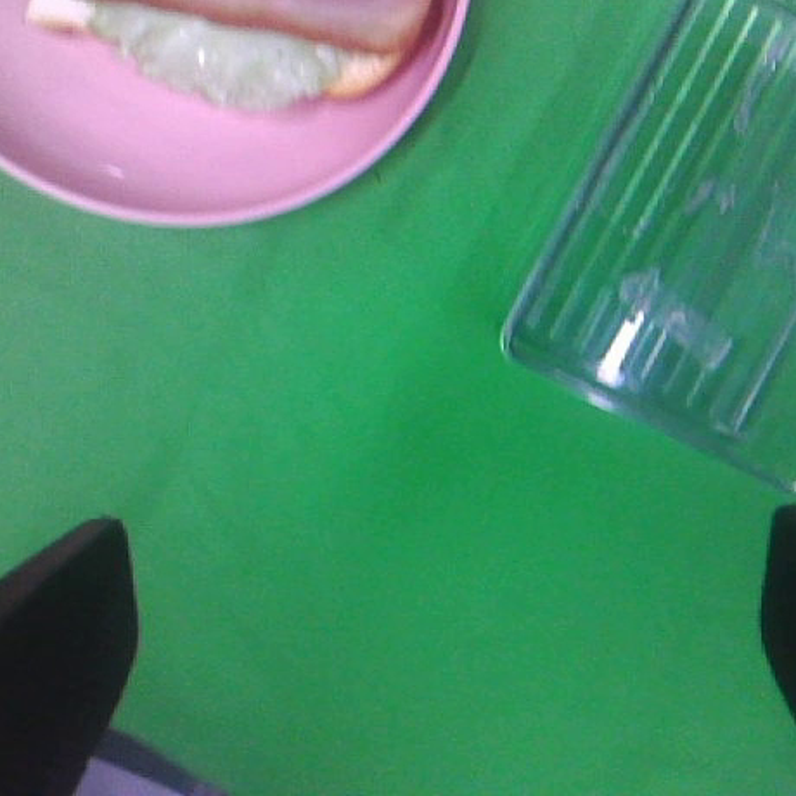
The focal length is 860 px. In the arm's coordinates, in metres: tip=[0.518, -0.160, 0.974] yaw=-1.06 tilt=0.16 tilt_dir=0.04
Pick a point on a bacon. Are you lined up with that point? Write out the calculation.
Bacon: pixel (352, 7)
Going straight down, the gripper lands at: (387, 298)
Offset right in the picture ≈ -0.013 m
Offset up in the picture ≈ 0.107 m
Picture right, in the arm's axes = (cos(yaw), sin(yaw)) = (cos(-1.06), sin(-1.06)) = (0.489, -0.872)
Picture up, in the arm's axes = (-sin(yaw), cos(yaw)) = (0.872, 0.489)
Move = offset right · picture right + offset up · picture up = -0.013 · (0.489, -0.872) + 0.107 · (0.872, 0.489) = (0.087, 0.064) m
Goal = tip + move = (0.518, -0.160) + (0.087, 0.064) = (0.605, -0.096) m
Distance to move = √(0.087² + 0.064²) = 0.108 m
Lined up (within 0.02 m)? 0.108 ≥ 0.02, so no
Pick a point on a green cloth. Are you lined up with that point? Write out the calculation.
Green cloth: pixel (426, 575)
Going straight down, the gripper lands at: (387, 298)
Offset right in the picture ≈ 0.015 m
Offset up in the picture ≈ -0.118 m
Picture right, in the arm's axes = (cos(yaw), sin(yaw)) = (cos(-1.06), sin(-1.06)) = (0.489, -0.872)
Picture up, in the arm's axes = (-sin(yaw), cos(yaw)) = (0.872, 0.489)
Move = offset right · picture right + offset up · picture up = 0.015 · (0.489, -0.872) + (-0.118) · (0.872, 0.489) = (-0.096, -0.071) m
Goal = tip + move = (0.518, -0.160) + (-0.096, -0.071) = (0.422, -0.231) m
Distance to move = √((-0.096)² + (-0.071)²) = 0.119 m
Lined up (within 0.02 m)? 0.119 ≥ 0.02, so no
